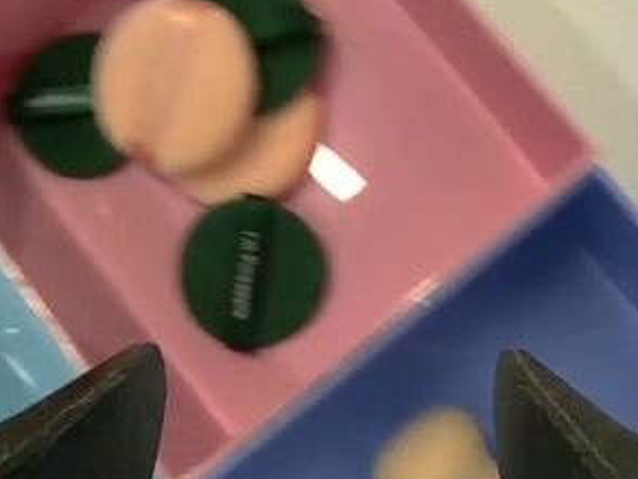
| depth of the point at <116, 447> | 12.2 centimeters |
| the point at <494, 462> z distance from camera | 26.4 centimeters |
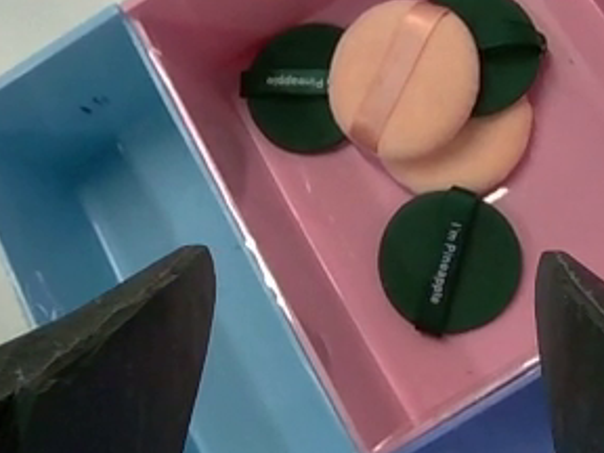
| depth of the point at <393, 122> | 28.7 centimeters |
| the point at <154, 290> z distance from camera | 12.3 centimeters |
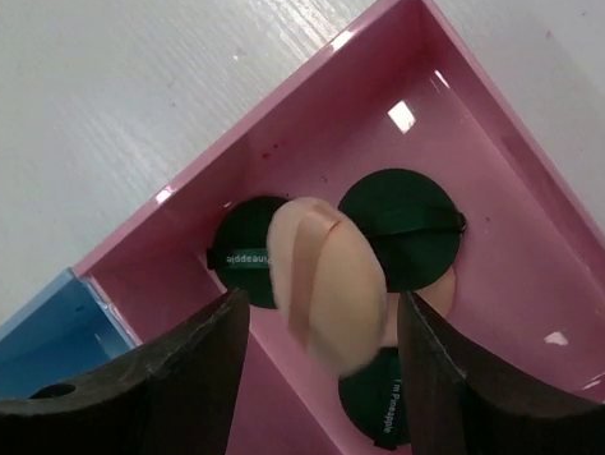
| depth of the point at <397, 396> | 21.4 centimeters |
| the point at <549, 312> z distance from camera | 20.6 centimeters |
